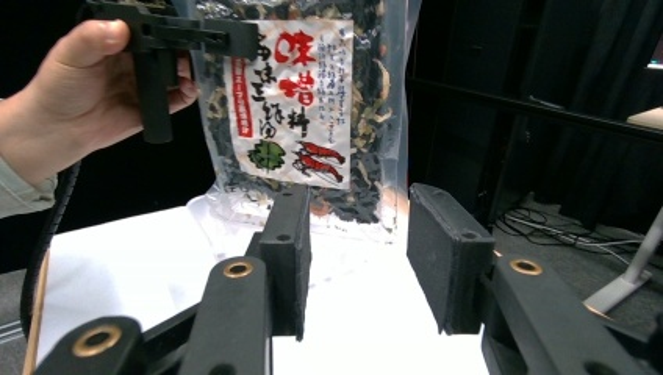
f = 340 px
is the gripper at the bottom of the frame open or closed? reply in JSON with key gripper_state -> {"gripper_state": "open"}
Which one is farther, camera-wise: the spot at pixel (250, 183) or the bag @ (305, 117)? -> The spot at pixel (250, 183)
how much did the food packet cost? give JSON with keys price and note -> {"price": null, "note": "can't tell the price from the photo"}
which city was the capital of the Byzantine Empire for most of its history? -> Constantinople
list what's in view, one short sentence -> A hand, a clear food packet with a Japanese label, a black handheld device, black gripper jaws, a white table and some cables on the floor.
